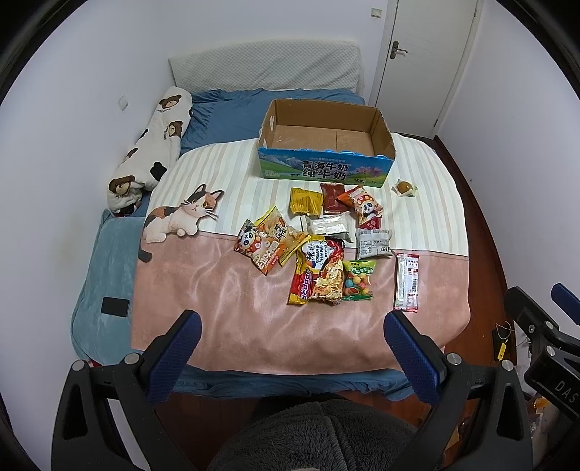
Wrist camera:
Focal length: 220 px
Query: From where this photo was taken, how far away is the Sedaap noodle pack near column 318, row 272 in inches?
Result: 19.3 inches
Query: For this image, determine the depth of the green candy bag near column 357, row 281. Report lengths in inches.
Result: 18.8 inches
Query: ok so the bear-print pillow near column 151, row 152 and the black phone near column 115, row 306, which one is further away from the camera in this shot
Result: the bear-print pillow
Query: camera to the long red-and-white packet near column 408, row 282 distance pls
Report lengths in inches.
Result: 18.5 inches
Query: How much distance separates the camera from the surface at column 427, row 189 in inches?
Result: 22.1 inches
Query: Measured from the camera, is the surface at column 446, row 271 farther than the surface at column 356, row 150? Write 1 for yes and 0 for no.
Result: 0
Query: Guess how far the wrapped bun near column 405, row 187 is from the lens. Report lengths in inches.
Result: 22.0 inches
